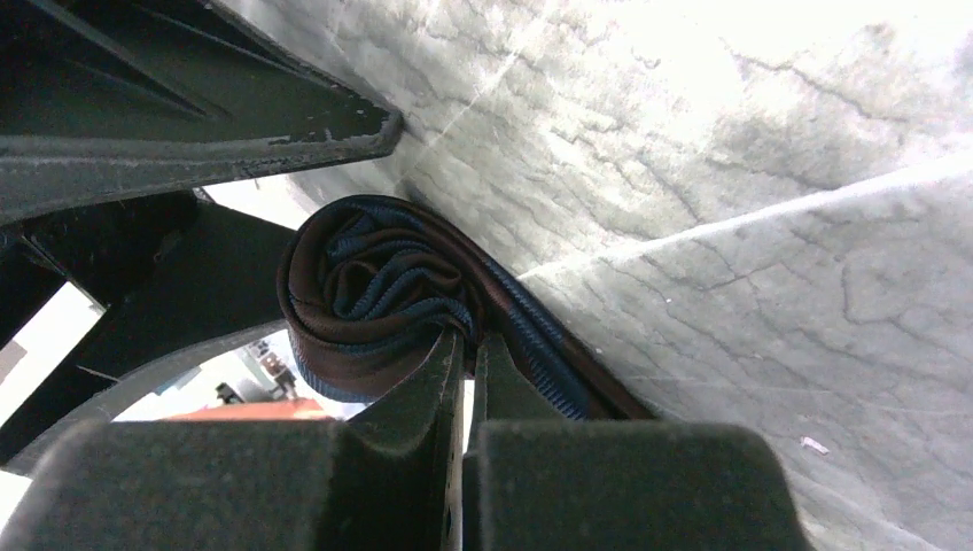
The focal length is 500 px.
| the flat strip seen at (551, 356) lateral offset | 0.02 m to the right |
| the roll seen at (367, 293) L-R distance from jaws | 0.03 m to the left |
